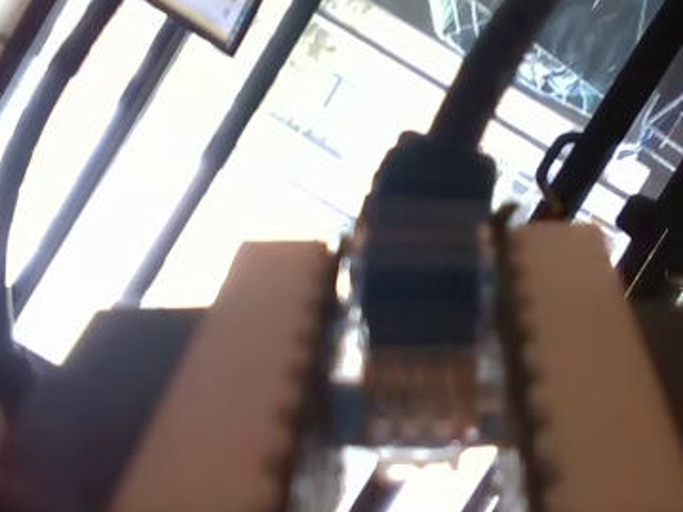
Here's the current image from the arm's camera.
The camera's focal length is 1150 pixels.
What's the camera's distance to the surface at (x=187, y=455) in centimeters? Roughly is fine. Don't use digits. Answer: eight centimetres
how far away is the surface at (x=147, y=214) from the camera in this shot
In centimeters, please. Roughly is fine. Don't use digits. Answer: three hundred seven centimetres
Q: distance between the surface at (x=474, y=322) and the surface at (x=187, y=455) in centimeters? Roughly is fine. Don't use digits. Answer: four centimetres
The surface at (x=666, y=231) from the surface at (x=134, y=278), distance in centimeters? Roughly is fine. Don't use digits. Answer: one hundred forty-one centimetres
